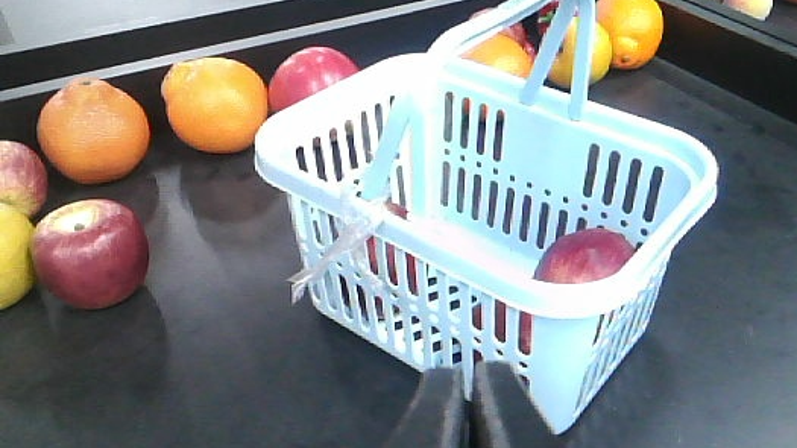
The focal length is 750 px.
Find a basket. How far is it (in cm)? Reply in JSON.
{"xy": [497, 161], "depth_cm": 59.6}
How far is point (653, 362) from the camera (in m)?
0.546
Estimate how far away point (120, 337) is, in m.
0.557
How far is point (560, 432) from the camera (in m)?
0.484
